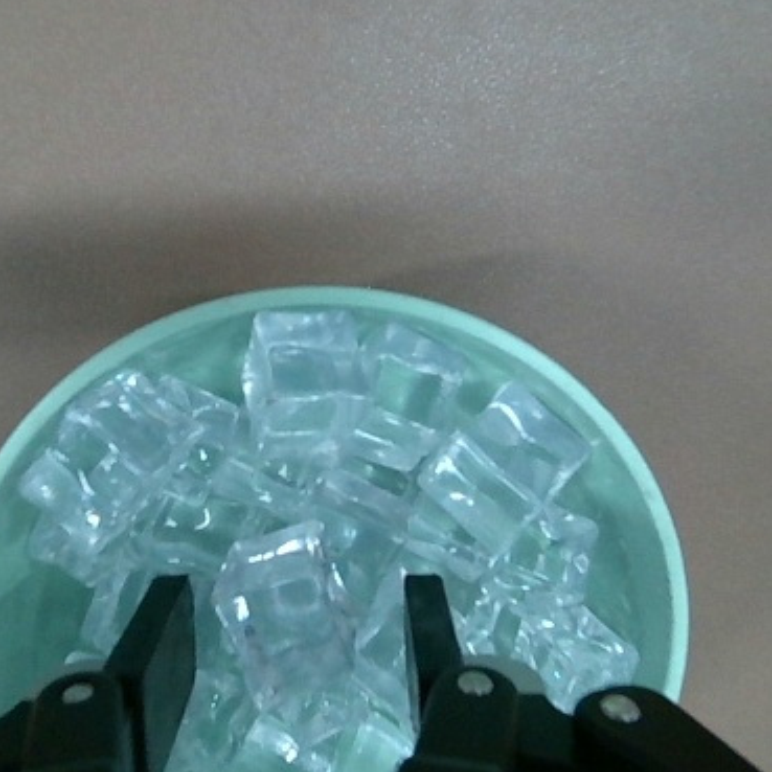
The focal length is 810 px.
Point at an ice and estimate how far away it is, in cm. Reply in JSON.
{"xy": [283, 603], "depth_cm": 15.9}
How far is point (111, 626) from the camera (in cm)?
16.5
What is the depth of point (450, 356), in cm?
15.9
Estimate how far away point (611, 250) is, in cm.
18.8
